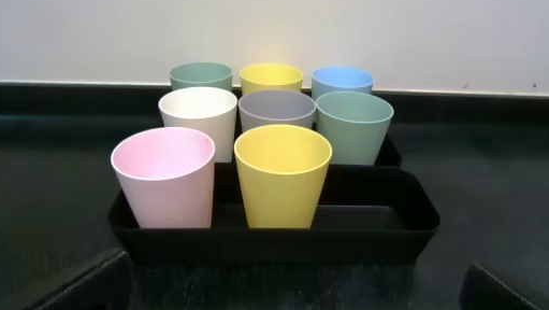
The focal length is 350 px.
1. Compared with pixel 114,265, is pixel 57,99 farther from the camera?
Yes.
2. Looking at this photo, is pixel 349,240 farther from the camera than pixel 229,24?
No.
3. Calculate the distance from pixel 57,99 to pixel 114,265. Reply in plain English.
I get 20.2 inches.
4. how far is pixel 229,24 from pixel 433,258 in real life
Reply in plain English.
About 14.5 inches, straight-line.
